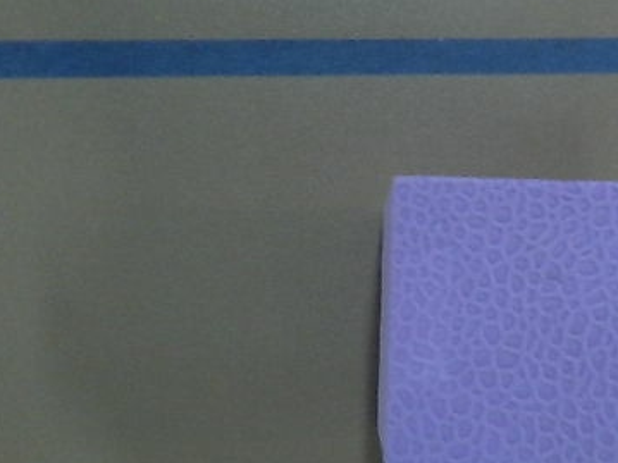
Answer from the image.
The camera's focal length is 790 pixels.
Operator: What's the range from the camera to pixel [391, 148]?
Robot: About 223 millimeters
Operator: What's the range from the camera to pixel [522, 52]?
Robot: About 224 millimeters
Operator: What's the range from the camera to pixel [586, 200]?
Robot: About 160 millimeters
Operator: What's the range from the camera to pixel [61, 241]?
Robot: About 226 millimeters
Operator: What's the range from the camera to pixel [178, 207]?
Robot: About 225 millimeters
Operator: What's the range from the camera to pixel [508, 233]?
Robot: About 160 millimeters
